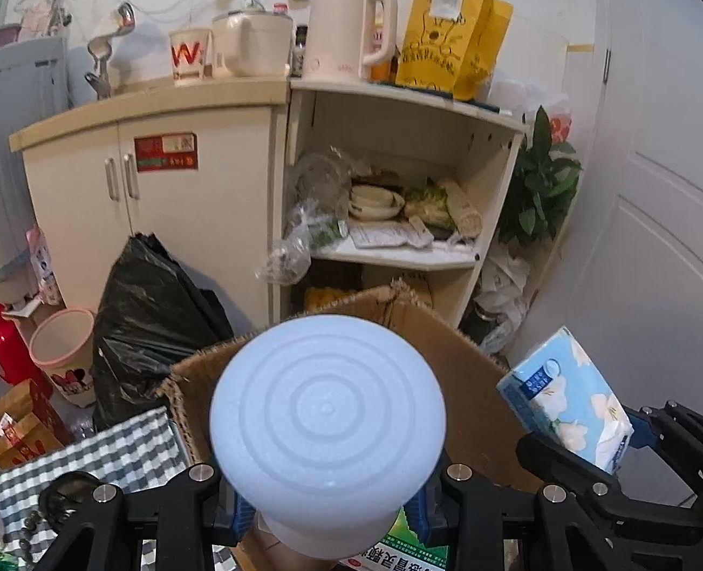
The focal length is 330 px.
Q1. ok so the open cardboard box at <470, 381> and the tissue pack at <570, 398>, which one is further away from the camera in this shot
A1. open cardboard box

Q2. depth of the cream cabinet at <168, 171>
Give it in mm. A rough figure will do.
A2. 573

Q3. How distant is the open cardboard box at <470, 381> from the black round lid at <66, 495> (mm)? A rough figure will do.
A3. 353

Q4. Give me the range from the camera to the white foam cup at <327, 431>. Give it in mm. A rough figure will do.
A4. 61

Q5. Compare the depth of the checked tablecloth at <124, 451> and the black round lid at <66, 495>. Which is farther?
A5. checked tablecloth

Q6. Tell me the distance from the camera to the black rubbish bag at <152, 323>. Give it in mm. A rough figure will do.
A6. 609

